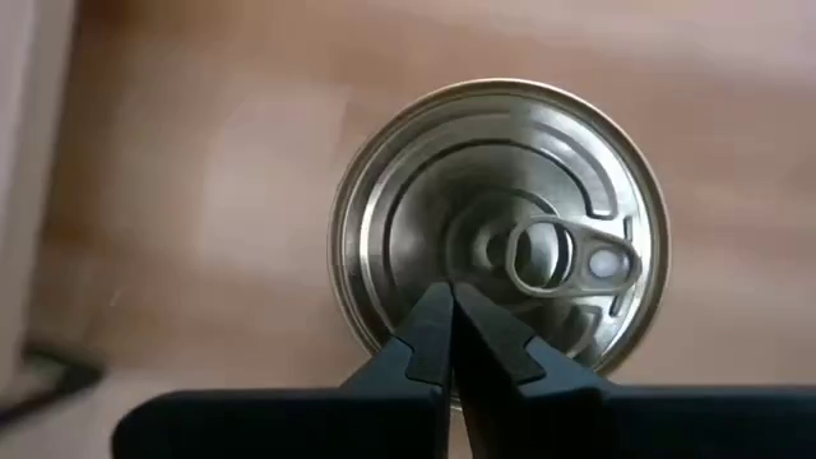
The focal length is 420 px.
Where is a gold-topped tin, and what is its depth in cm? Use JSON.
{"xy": [500, 230], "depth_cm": 14.2}
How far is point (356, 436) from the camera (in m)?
0.04
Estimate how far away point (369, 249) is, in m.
0.15
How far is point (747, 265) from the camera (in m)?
0.14
